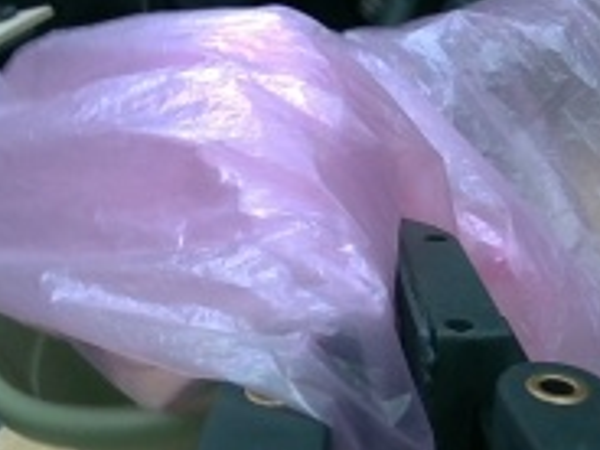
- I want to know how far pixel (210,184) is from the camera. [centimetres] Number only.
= 10.3
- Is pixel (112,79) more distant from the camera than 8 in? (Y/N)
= N
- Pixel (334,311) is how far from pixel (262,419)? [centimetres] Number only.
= 2.4
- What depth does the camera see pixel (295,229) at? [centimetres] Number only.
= 9.8
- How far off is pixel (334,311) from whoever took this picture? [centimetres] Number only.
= 9.0
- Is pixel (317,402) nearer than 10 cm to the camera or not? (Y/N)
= Y
